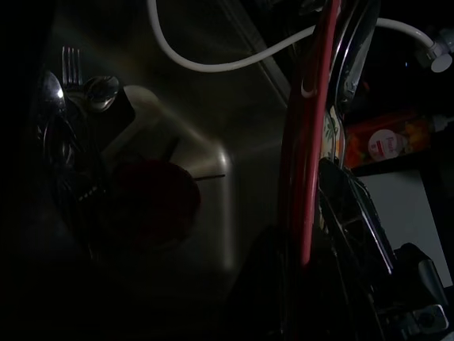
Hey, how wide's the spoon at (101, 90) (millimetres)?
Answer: 37
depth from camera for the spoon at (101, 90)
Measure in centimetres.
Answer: 39.2
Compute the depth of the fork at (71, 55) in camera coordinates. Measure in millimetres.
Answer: 379
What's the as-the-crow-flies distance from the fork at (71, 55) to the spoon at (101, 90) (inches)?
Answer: 1.9
